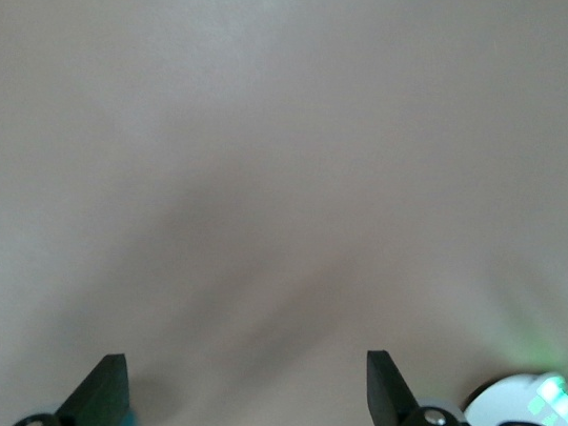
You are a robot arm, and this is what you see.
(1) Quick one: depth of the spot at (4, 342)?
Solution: 18 in.
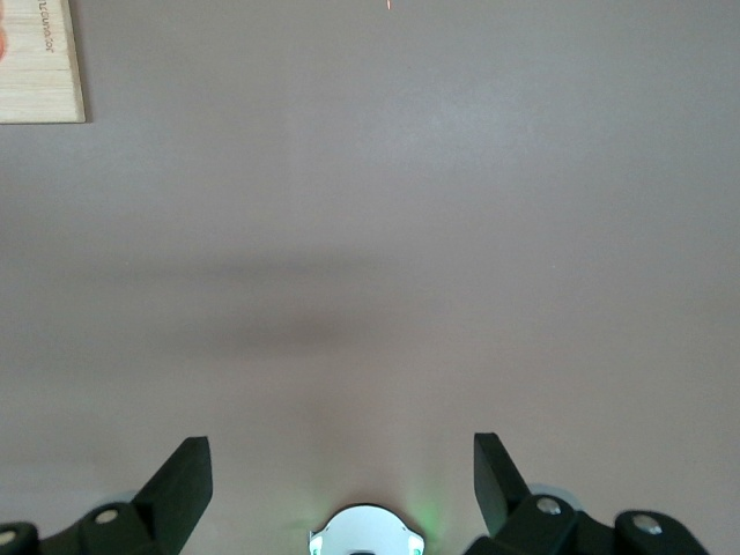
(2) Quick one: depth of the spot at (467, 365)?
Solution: 26 in.
